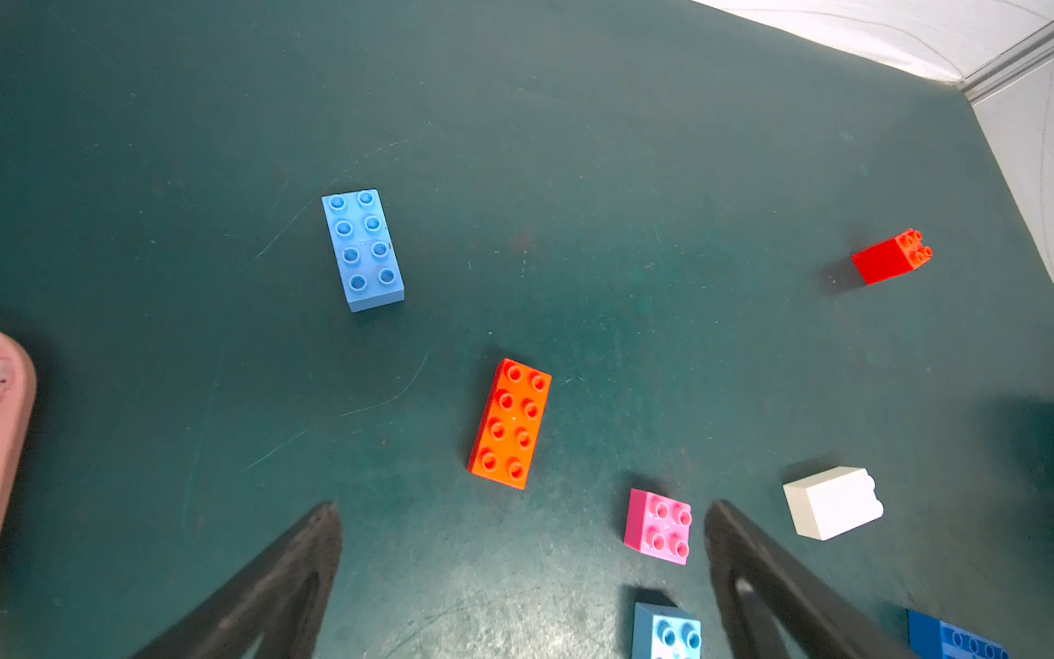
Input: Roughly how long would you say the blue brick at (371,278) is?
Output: 6.7 centimetres
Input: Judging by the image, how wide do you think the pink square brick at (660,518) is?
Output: 3.6 centimetres
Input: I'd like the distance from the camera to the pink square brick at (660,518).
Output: 21.7 centimetres
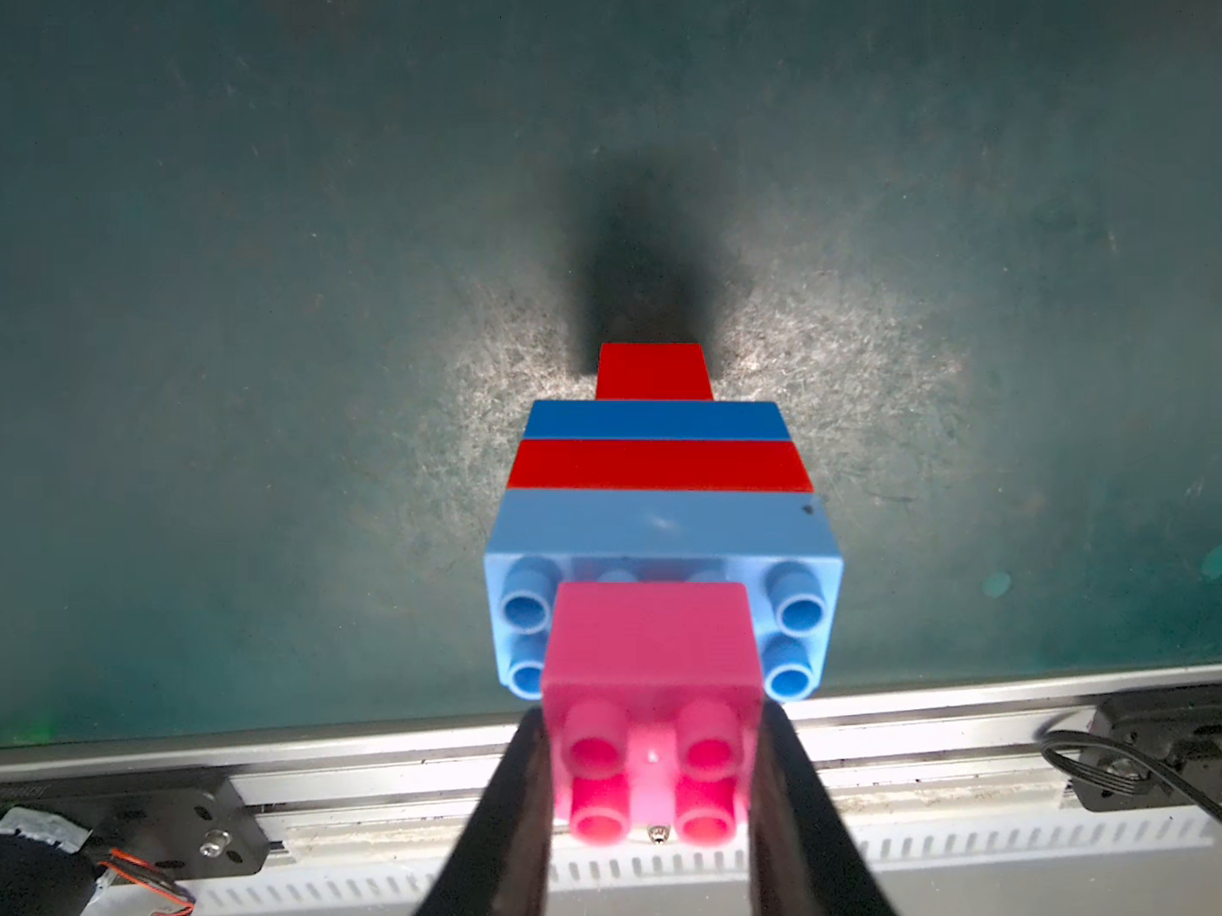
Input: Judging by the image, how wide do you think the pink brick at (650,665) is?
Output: 3.1 centimetres
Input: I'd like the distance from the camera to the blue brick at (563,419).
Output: 12.8 centimetres
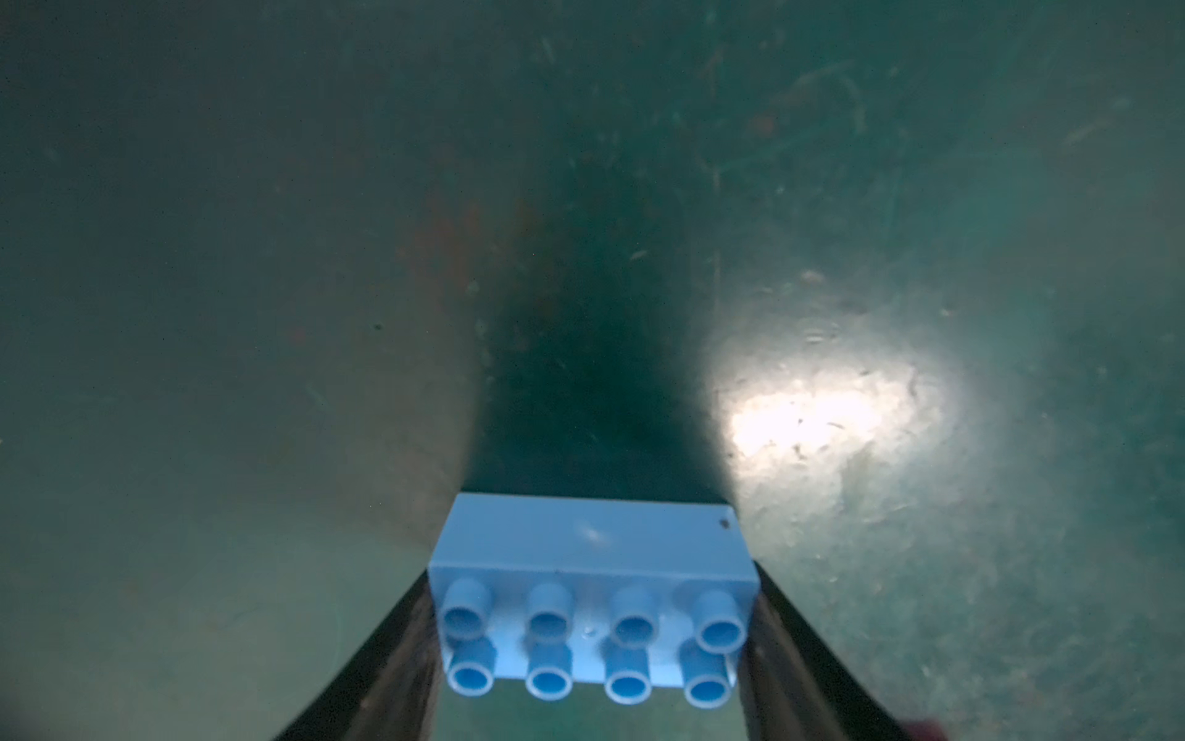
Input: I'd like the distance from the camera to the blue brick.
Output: 7.8 centimetres
